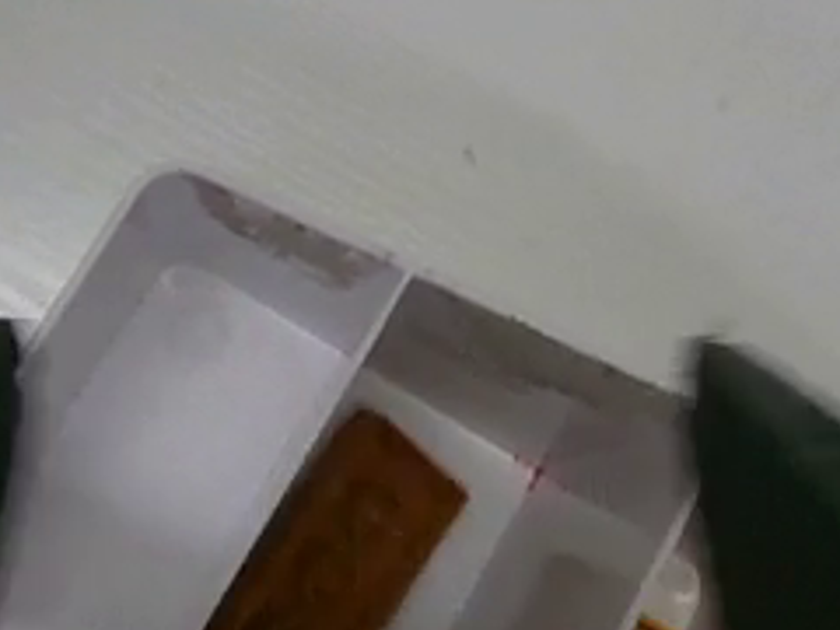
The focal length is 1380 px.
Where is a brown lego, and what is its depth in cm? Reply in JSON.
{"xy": [327, 575], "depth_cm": 28.2}
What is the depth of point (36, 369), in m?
0.231
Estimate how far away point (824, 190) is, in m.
0.332
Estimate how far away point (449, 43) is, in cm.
32.5
